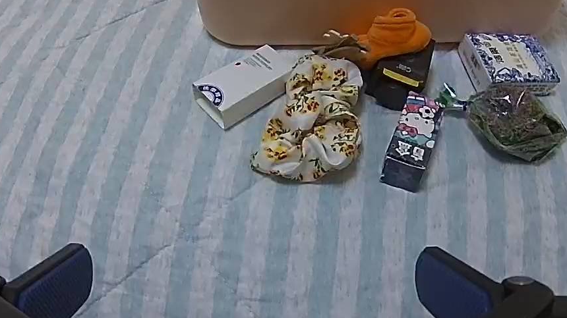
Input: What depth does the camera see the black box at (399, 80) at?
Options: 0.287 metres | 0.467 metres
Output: 0.287 metres
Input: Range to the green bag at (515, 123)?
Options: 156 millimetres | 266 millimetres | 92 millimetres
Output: 266 millimetres
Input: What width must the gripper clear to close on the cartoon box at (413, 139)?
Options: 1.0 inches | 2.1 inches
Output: 1.0 inches
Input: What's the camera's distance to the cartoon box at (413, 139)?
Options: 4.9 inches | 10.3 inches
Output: 10.3 inches
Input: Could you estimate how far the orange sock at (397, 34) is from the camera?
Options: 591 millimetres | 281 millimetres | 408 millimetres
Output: 281 millimetres
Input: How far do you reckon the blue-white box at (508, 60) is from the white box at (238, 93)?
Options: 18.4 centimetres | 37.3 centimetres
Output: 18.4 centimetres
